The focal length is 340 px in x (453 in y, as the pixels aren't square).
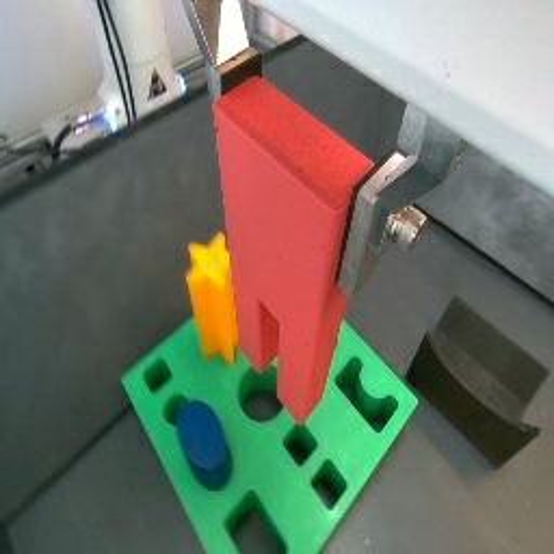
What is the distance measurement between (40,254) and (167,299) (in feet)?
0.46

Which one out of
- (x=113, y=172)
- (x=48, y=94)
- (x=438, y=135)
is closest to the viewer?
(x=438, y=135)

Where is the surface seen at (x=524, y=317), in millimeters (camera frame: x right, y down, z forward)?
(359, 40, 474)

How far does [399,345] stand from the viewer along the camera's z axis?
1.482ft

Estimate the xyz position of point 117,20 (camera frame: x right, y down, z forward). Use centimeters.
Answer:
(-22.4, -28.6, 49.3)

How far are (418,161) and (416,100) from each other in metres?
0.03

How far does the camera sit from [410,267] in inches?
20.46

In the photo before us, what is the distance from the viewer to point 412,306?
0.48 metres

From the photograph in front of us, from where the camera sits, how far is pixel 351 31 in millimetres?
74

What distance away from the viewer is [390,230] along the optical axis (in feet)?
0.36

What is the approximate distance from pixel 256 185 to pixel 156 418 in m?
0.27

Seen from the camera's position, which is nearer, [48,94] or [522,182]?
[522,182]

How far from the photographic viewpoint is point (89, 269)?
38.0cm

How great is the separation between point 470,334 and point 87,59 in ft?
3.08

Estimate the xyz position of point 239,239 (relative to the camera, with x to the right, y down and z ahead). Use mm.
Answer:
(-16, -16, 176)

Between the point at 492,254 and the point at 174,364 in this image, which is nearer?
the point at 174,364

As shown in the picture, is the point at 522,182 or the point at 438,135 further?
the point at 522,182

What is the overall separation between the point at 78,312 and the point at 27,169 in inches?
19.59

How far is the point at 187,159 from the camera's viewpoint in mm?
439

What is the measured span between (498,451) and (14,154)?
3.080 ft

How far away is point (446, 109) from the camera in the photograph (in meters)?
0.07

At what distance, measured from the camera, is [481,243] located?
1.716ft

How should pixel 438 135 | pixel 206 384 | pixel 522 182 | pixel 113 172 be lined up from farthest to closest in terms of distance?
pixel 522 182
pixel 113 172
pixel 206 384
pixel 438 135
